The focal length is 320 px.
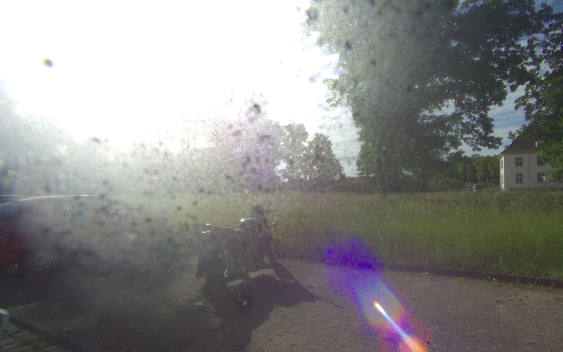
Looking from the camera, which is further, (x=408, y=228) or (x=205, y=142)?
(x=205, y=142)

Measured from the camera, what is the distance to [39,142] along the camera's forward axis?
239ft

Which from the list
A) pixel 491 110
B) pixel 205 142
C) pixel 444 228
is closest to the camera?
pixel 444 228

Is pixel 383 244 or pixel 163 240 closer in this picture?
pixel 383 244

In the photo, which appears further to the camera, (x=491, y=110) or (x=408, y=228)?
(x=491, y=110)

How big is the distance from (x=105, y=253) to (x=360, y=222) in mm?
6332

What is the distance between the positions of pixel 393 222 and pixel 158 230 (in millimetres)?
5900

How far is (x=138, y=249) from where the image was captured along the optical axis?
339 inches

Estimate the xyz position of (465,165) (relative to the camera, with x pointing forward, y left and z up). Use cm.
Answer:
(2652, -1558, 87)

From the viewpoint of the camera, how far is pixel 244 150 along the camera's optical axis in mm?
56691

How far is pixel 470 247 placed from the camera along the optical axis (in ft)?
18.6

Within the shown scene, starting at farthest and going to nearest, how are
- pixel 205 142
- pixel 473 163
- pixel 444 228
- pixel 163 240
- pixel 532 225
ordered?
pixel 205 142 > pixel 473 163 > pixel 163 240 > pixel 444 228 > pixel 532 225

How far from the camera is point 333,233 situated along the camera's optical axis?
715 centimetres

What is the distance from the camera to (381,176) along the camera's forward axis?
67.0 feet

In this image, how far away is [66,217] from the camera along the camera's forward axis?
7.25 m

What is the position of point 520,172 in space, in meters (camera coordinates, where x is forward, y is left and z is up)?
(75.85, -58.21, 0.93)

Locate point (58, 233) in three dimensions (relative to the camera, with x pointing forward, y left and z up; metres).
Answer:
(6.46, 4.42, -1.10)

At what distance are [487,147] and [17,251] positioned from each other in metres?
28.8

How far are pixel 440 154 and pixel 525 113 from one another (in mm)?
28923

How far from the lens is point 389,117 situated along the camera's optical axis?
19.2 metres

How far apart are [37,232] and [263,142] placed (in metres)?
52.0

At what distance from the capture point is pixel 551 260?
5.12m

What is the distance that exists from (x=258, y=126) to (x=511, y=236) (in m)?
57.4
